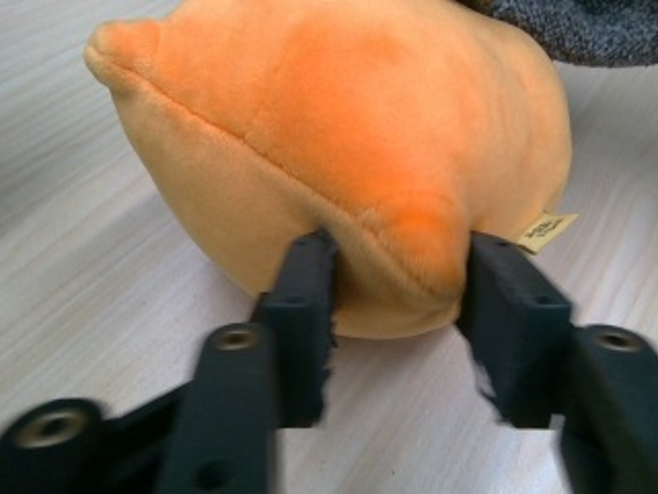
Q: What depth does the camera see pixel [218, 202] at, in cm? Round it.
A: The camera is 11 centimetres from pixel [218, 202].
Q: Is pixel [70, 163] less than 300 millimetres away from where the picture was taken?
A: Yes.
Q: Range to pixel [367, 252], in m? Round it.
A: Around 0.09 metres.
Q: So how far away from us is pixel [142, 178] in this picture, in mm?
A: 207 millimetres, roughly.
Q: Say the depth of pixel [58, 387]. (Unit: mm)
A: Depth: 150 millimetres.
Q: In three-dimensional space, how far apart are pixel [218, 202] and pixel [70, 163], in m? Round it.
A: Straight line: 0.14 metres.
